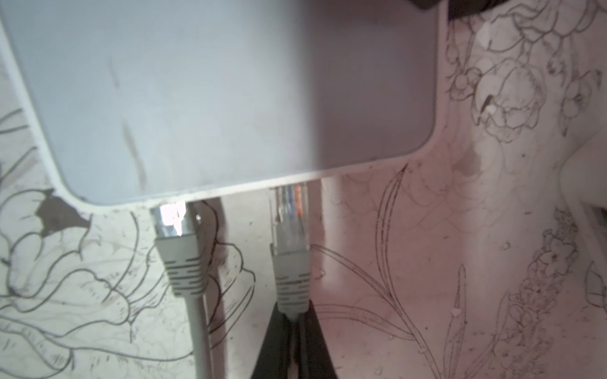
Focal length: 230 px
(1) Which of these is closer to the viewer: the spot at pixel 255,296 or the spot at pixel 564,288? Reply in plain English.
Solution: Of the spot at pixel 255,296 and the spot at pixel 564,288, the camera is closer to the spot at pixel 255,296.
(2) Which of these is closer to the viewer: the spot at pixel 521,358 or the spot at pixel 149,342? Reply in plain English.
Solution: Of the spot at pixel 521,358 and the spot at pixel 149,342, the camera is closer to the spot at pixel 149,342.
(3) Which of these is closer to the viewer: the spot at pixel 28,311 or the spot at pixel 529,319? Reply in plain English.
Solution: Of the spot at pixel 28,311 and the spot at pixel 529,319, the camera is closer to the spot at pixel 28,311.
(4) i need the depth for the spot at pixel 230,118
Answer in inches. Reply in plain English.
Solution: The distance between the lens and the spot at pixel 230,118 is 2.3in.
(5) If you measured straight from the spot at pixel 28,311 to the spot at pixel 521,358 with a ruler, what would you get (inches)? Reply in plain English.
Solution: The distance separating the spot at pixel 28,311 and the spot at pixel 521,358 is roughly 9.1in.
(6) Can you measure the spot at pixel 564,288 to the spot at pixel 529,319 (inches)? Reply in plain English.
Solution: The segment joining the spot at pixel 564,288 and the spot at pixel 529,319 has a length of 0.9in.
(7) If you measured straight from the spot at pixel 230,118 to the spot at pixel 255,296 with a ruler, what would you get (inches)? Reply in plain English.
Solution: The spot at pixel 230,118 and the spot at pixel 255,296 sit about 2.8in from each other.
